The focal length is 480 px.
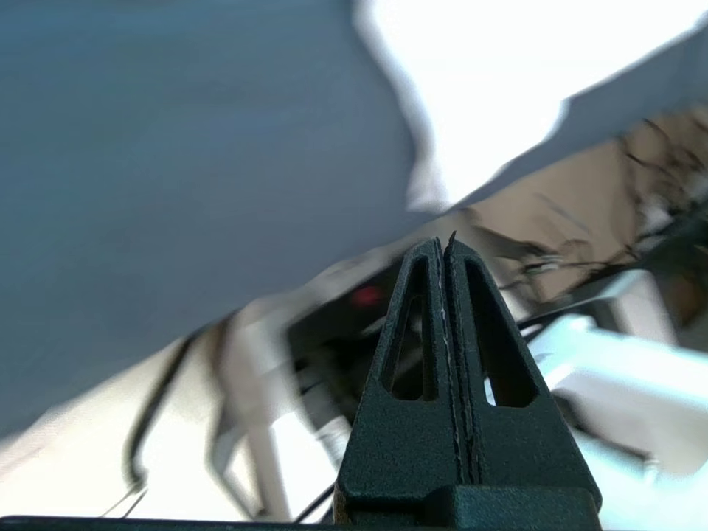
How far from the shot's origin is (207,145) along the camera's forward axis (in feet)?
0.951

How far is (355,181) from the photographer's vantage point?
331 millimetres

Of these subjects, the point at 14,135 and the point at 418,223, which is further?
the point at 418,223

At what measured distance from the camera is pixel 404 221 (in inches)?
14.06

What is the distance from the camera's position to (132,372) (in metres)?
0.314

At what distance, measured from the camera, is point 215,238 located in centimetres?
30.2

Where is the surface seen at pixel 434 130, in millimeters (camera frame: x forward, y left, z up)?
(338, -58, 95)

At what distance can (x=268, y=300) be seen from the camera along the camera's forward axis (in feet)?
1.147

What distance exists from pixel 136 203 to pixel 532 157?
290 mm

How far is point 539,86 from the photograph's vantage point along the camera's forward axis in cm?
37.0

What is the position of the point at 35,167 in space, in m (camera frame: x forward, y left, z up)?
(0.259, 0.160, 0.049)

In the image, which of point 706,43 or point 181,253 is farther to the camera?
point 706,43

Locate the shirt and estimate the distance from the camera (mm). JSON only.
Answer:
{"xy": [502, 89], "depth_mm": 355}

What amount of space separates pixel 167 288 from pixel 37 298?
6.2 centimetres

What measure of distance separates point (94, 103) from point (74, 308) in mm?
110

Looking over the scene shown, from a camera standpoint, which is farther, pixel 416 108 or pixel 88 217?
pixel 416 108

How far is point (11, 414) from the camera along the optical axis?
0.276 m

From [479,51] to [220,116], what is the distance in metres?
0.189
